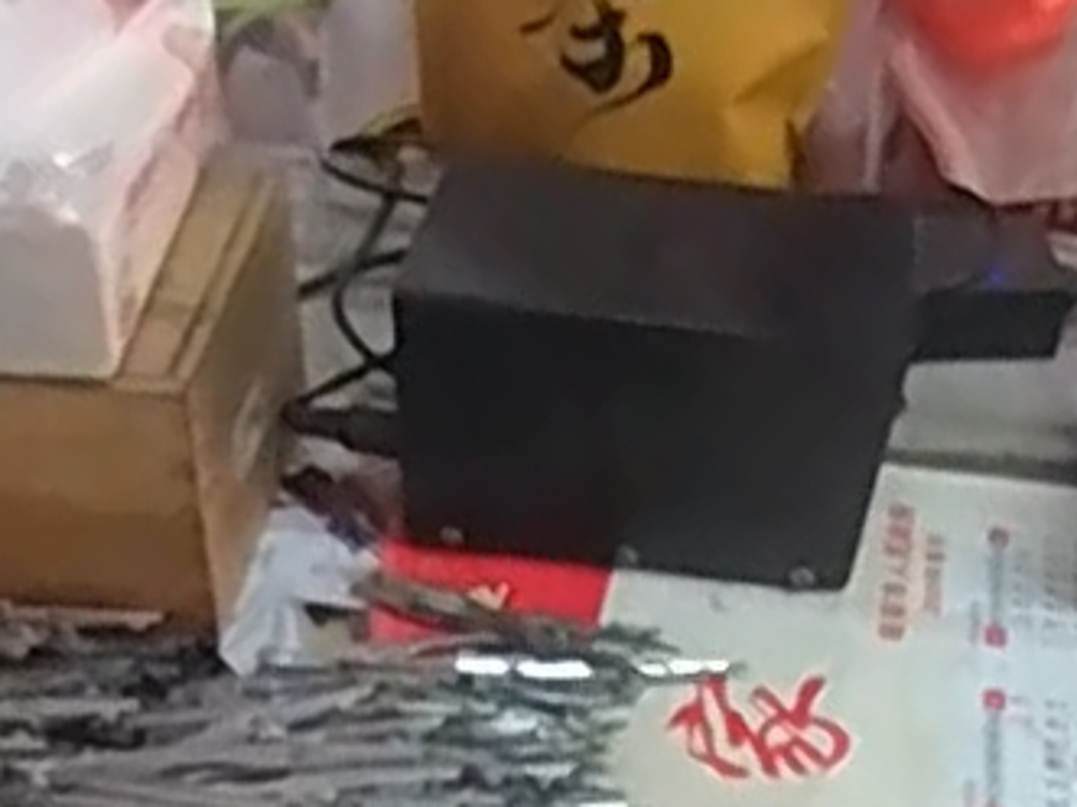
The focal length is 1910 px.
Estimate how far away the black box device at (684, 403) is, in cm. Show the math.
Edges: (396, 376), (906, 376)
Physical size ≈ 17.0 cm
Size in pixels = 906 - 396 = 510 px
Depth = focal length × physical size / size in pixels = 1910 × 17.0 / 510 = 63.7 cm
